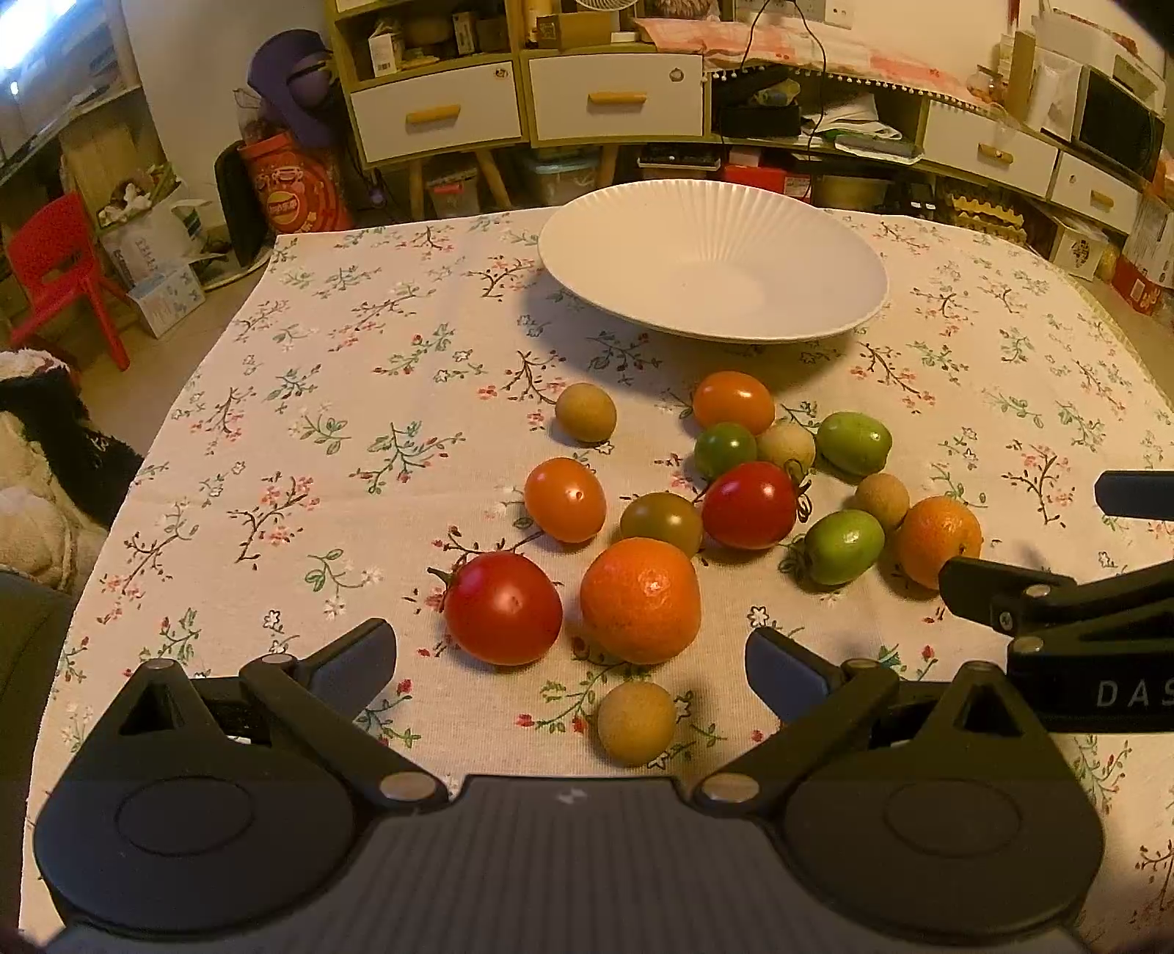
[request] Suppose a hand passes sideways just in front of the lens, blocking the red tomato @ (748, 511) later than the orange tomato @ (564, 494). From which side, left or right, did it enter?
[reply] Left.
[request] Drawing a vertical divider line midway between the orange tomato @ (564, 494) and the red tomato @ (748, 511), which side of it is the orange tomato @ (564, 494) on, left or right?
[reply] Left.
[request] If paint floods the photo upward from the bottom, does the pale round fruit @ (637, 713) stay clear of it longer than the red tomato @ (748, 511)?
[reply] No.
